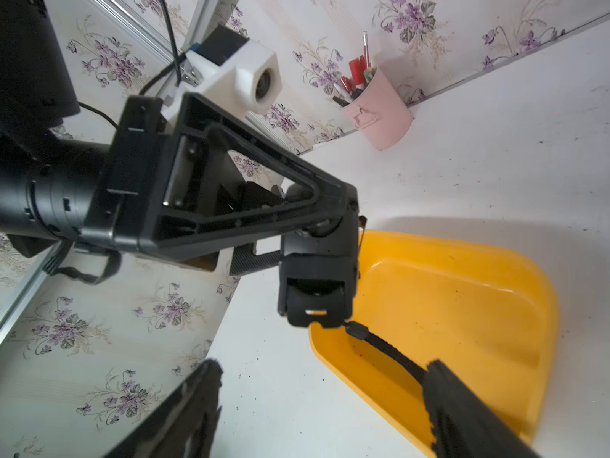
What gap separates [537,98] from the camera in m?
0.31

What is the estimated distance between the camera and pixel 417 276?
32.5 centimetres

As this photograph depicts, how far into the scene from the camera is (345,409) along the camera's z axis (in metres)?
0.32

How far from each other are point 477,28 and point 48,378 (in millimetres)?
999

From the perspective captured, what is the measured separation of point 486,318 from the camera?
0.817 feet

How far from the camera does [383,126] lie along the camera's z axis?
0.46 meters

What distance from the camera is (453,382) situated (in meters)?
0.08

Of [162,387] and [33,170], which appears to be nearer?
[33,170]

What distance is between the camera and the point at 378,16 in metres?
0.43

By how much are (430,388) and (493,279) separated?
0.724ft

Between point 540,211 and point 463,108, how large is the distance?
8.43 inches

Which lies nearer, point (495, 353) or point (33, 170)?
point (33, 170)

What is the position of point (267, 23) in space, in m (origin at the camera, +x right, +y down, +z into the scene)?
(-0.075, -0.392, 0.526)

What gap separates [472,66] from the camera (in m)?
0.43

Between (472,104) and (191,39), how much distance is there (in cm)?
59.5

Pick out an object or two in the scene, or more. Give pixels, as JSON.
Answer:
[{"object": "black cord strap", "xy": [387, 351]}]

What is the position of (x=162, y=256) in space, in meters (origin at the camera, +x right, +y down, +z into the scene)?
(-0.060, 0.011, 0.113)

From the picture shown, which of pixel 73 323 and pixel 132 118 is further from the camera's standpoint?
pixel 73 323
